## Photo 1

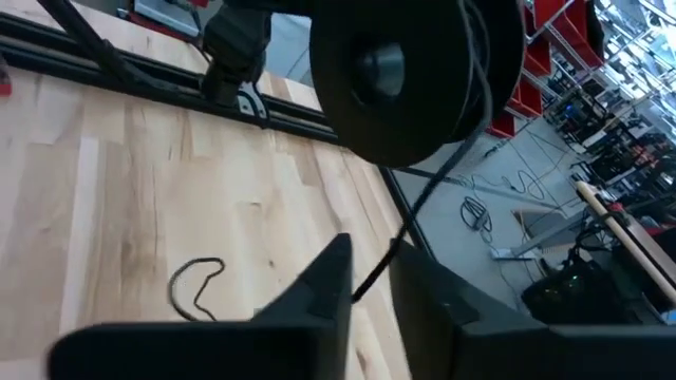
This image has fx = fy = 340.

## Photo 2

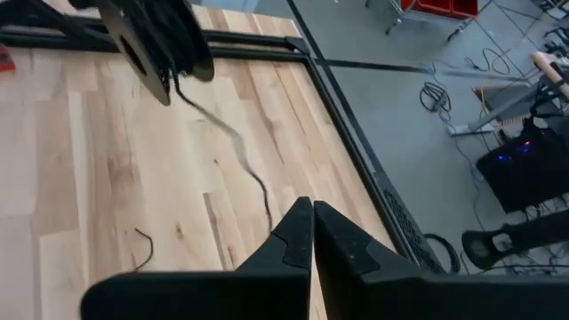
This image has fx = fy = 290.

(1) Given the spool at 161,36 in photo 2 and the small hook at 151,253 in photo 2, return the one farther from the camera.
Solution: small hook
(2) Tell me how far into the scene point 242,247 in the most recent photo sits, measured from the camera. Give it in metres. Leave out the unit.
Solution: 0.475
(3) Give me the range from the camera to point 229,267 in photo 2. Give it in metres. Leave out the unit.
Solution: 0.453
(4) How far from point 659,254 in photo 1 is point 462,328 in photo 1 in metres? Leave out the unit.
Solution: 2.661
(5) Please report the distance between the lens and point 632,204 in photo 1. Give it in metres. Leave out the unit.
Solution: 2.304
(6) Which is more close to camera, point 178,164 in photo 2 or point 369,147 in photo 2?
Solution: point 178,164 in photo 2
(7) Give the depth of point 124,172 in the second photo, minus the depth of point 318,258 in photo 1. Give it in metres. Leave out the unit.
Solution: 0.372
